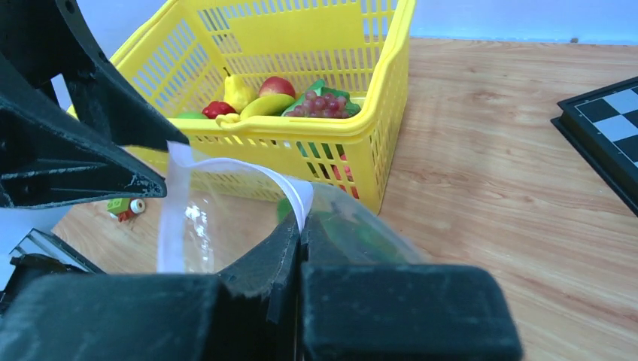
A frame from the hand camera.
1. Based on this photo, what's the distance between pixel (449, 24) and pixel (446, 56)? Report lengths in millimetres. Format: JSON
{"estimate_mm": 81}
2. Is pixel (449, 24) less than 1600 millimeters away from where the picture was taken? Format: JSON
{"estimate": true}
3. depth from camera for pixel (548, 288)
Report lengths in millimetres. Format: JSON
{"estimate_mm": 370}
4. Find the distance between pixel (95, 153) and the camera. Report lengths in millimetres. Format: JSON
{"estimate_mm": 177}
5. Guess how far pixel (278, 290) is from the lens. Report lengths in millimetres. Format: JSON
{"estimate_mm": 67}
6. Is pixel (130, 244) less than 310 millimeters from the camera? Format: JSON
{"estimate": false}
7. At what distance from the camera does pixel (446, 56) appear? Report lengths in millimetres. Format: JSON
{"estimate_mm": 634}
